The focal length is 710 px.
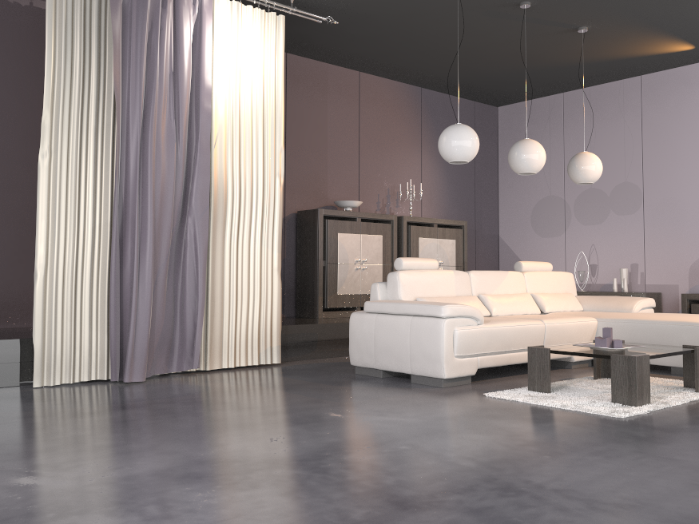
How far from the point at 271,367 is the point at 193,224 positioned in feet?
4.27

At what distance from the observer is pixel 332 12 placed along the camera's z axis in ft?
19.9

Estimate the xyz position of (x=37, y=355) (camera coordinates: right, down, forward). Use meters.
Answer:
(-1.96, 0.59, 4.48)

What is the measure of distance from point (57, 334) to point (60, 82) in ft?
5.34

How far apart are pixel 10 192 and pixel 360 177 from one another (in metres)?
3.64

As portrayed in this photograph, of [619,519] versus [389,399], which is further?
[389,399]

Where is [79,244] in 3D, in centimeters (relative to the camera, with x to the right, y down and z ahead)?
(-178, -11, 466)

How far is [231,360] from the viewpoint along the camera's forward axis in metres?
5.38

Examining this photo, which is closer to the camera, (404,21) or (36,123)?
(36,123)

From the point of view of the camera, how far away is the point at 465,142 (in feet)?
16.7

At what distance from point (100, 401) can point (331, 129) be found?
14.3 feet

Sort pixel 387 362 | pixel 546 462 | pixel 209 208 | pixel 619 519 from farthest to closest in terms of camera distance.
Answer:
1. pixel 209 208
2. pixel 387 362
3. pixel 546 462
4. pixel 619 519

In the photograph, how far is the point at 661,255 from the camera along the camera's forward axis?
7742 mm

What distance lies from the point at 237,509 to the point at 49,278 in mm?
2918

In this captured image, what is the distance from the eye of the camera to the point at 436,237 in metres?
8.01

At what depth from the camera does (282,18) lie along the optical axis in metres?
5.74

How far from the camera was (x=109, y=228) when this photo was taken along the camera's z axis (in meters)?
4.76

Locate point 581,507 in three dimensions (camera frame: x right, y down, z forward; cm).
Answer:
(71, 75, 220)

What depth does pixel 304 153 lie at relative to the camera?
732cm

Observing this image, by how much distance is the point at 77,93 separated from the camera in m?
4.64

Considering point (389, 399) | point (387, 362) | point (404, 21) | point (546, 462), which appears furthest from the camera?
point (404, 21)

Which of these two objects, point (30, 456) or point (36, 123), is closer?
point (30, 456)

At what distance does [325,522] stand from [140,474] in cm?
83
